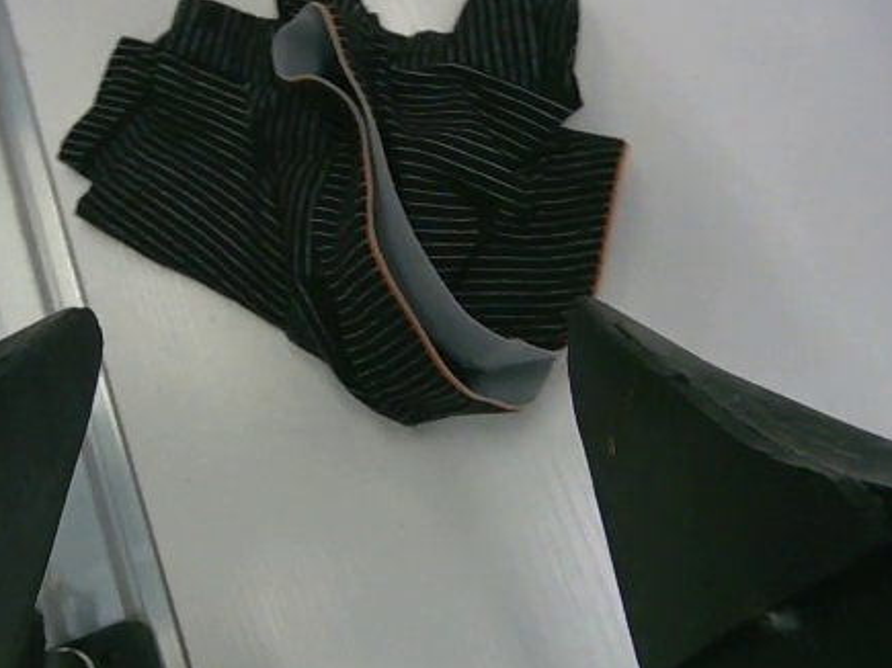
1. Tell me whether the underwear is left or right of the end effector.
right
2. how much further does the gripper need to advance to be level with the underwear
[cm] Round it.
11
